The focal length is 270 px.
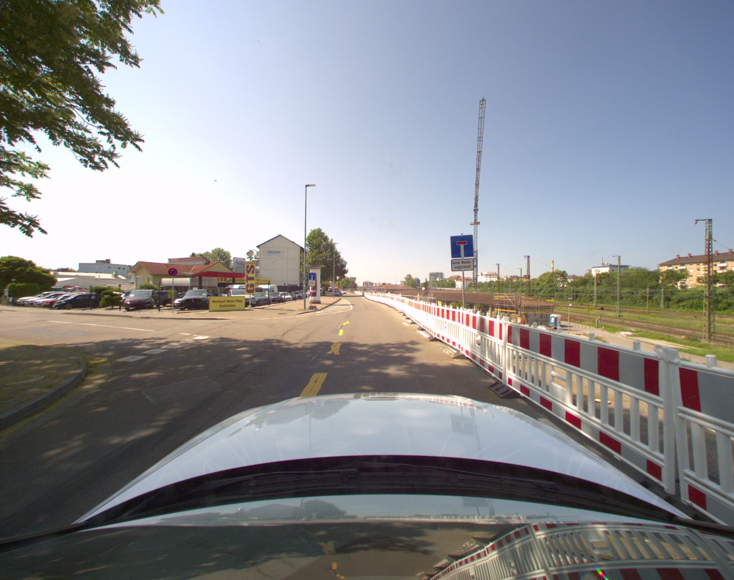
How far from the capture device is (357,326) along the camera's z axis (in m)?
11.5

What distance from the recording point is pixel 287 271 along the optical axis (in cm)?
6928

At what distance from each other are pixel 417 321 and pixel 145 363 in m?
8.75

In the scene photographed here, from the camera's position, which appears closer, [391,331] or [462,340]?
[462,340]

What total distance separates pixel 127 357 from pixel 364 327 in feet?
23.8

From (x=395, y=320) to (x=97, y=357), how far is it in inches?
421

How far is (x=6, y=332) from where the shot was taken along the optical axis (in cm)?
1116

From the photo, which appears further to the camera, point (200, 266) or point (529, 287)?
point (529, 287)

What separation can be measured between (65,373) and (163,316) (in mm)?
14833

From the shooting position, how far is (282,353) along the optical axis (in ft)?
22.1

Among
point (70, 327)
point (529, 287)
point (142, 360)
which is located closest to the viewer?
point (142, 360)

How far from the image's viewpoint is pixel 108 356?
22.1 feet

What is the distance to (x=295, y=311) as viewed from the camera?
21.2 m

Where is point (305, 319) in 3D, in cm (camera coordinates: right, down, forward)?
(-381, 174, 1561)

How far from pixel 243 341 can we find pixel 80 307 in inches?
1323

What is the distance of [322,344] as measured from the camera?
7.71 metres

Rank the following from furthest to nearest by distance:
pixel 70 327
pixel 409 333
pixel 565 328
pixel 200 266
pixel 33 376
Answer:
pixel 200 266, pixel 565 328, pixel 70 327, pixel 409 333, pixel 33 376

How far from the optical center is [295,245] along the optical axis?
69495mm

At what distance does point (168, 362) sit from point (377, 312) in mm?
14060

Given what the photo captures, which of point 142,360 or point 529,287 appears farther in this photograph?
point 529,287

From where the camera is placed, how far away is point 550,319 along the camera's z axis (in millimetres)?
48379

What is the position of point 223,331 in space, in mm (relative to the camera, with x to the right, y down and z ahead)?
(-5854, 1668, 10799)

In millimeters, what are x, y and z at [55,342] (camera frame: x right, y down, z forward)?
(-10018, 1704, 8696)
